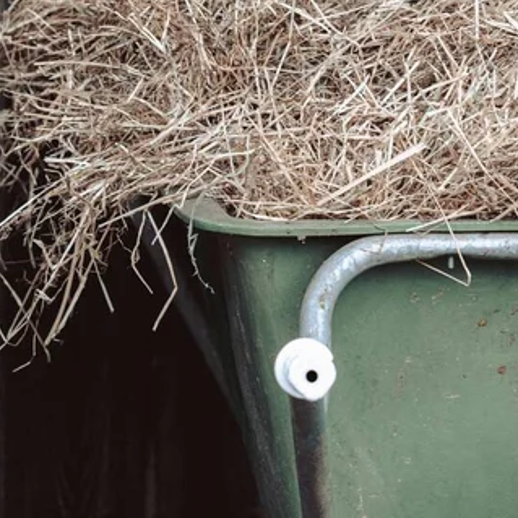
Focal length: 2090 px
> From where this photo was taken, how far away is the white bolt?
1.77 m
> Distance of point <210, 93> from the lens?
2.17 m
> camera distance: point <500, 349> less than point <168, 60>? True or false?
true
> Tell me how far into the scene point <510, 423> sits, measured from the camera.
1.93 m
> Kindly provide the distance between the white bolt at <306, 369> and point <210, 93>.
0.48 m
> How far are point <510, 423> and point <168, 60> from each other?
0.58 m
